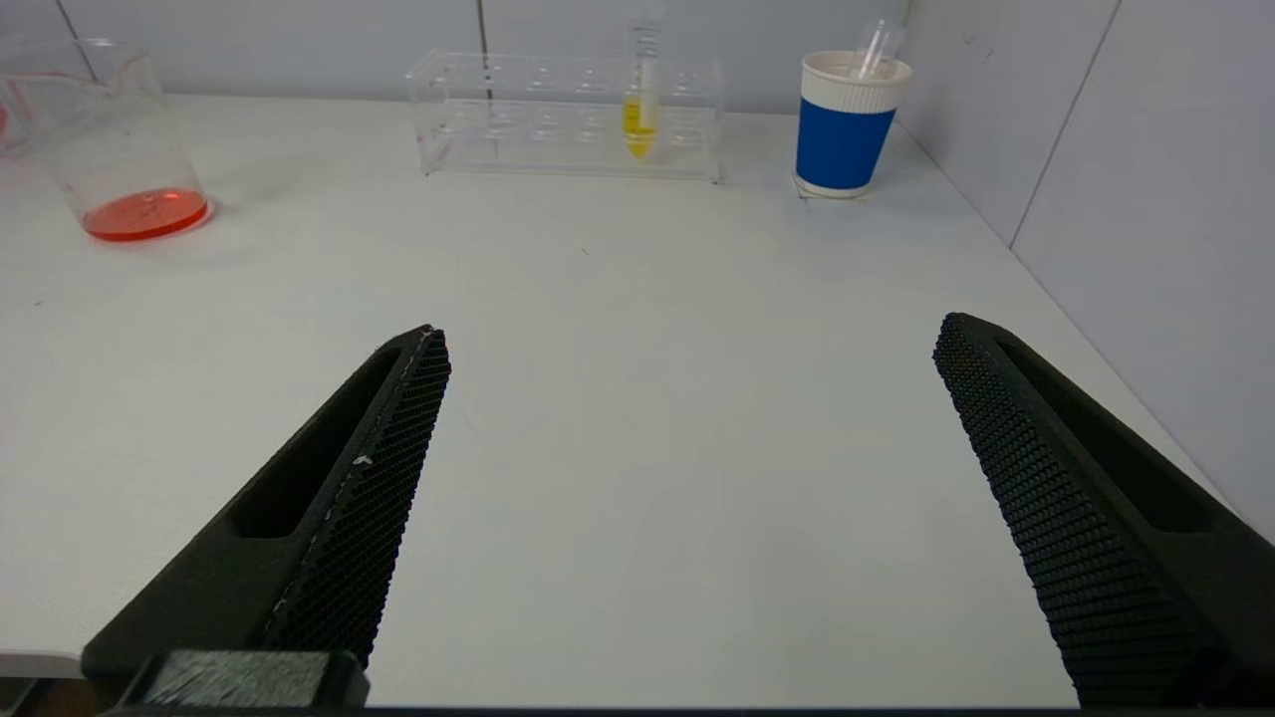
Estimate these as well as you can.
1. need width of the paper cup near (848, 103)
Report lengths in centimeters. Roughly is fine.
around 6 centimeters
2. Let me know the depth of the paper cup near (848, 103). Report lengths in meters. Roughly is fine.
around 0.45 meters
